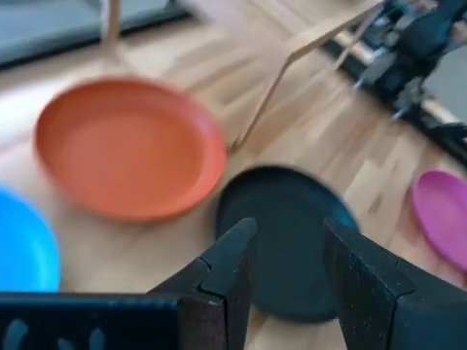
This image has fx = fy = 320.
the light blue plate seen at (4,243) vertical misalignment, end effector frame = 9 cm down
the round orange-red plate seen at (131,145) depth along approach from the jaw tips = 26 cm
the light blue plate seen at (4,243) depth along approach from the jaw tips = 13 cm
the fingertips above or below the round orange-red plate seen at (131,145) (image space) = Below
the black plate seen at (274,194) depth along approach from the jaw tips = 28 cm
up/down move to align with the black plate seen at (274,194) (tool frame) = 11 cm down
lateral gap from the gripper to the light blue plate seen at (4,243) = 23 cm left
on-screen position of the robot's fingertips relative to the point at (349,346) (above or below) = Above
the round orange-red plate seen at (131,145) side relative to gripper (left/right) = Left
